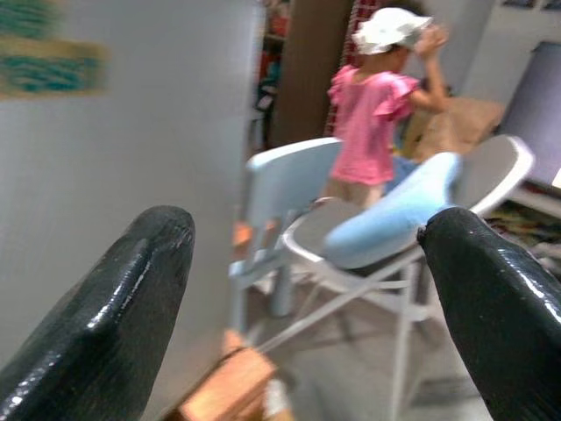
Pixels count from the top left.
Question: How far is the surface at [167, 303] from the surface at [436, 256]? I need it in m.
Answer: 0.071m

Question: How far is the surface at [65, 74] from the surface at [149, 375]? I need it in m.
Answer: 0.309m

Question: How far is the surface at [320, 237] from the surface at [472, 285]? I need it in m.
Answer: 0.826m

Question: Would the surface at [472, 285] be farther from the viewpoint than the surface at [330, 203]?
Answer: no

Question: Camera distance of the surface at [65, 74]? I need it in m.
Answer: 0.298m

